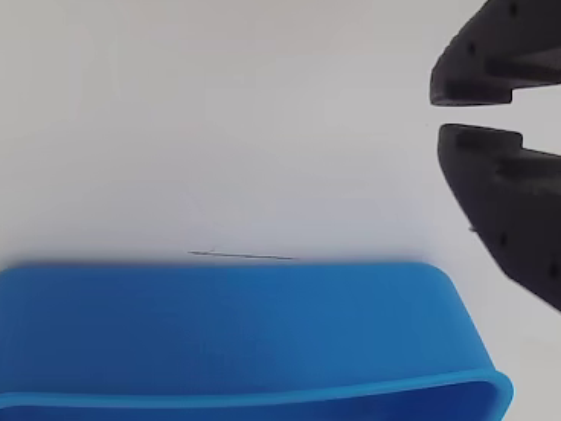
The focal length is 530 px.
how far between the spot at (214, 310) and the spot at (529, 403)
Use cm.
29 cm.
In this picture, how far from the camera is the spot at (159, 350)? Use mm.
254 mm.
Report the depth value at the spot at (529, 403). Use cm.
43 cm.
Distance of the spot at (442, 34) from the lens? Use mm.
265 mm.
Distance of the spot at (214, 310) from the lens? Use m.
0.28 m.
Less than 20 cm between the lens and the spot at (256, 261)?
No.
